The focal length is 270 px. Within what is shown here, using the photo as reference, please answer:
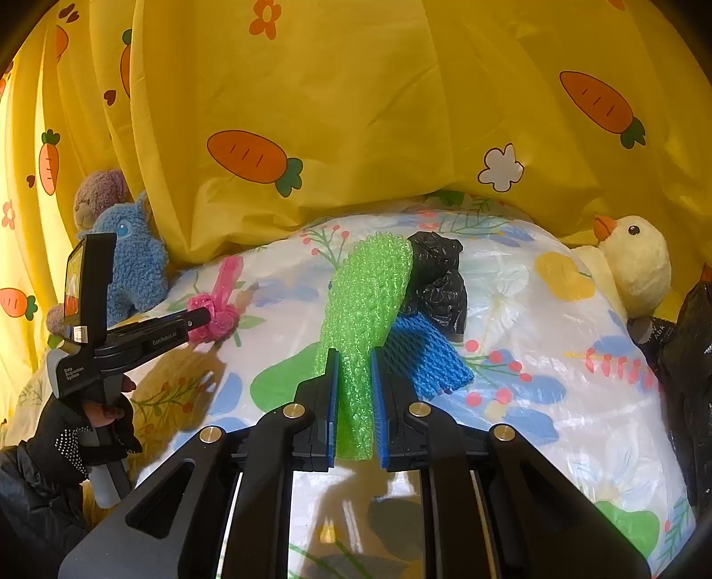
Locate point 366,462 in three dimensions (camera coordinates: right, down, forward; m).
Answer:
(0.008, 0.109, 0.152)

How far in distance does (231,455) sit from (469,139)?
1.095ft

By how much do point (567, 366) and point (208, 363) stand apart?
33.2cm

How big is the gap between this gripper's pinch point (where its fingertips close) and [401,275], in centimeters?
5.1

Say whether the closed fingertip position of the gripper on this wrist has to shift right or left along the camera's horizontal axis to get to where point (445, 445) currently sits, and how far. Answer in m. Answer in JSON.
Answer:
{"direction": "right", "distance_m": 0.023}

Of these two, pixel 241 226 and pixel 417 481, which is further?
pixel 241 226

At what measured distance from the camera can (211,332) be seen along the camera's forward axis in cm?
26.8

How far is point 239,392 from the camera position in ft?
0.709

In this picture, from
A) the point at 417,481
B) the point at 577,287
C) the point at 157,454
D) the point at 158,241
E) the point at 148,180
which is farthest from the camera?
the point at 158,241

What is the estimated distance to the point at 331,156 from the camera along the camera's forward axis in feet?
1.069

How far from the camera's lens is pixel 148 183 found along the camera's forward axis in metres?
0.297

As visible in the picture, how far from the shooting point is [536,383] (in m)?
0.164

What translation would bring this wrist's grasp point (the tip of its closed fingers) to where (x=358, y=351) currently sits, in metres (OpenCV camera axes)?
(0.001, -0.011, -0.012)

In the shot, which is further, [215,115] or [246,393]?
[215,115]

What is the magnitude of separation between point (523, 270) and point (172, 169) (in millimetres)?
458

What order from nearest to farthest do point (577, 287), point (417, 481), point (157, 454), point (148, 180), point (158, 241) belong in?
point (417, 481) → point (157, 454) → point (577, 287) → point (148, 180) → point (158, 241)

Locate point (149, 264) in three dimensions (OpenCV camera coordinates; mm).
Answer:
(-337, -44, 359)

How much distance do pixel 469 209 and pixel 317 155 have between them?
0.224 m

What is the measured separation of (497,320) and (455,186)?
0.627 feet

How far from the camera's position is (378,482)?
13.9 centimetres

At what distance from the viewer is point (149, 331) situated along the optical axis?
15.6 centimetres

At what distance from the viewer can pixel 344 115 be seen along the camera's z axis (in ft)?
0.882

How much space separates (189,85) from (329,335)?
430 millimetres

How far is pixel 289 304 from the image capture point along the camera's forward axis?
30.4 cm

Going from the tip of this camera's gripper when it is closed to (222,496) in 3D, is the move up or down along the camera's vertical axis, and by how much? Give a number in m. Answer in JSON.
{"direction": "down", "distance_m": 0.019}

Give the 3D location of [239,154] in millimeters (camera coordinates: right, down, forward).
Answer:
(-177, -212, 361)

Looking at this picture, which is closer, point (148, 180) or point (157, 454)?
point (157, 454)
